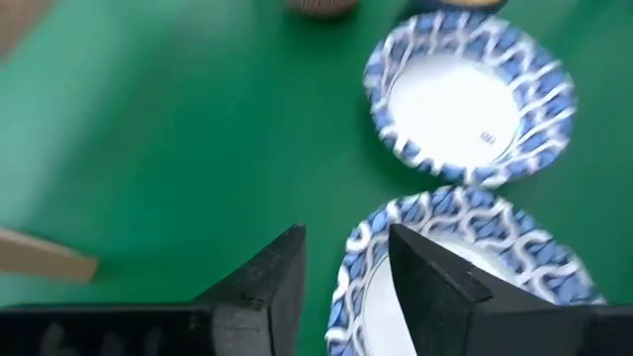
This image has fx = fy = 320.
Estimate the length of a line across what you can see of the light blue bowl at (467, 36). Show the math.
Physical size ≈ 18.1 cm
Opposite edges: (367, 63), (569, 131)
Size in the image = √((569 − 367)² + (131 − 63)²) = 213 px
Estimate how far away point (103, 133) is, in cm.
32.4
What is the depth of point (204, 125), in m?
0.33
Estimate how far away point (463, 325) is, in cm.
6.2
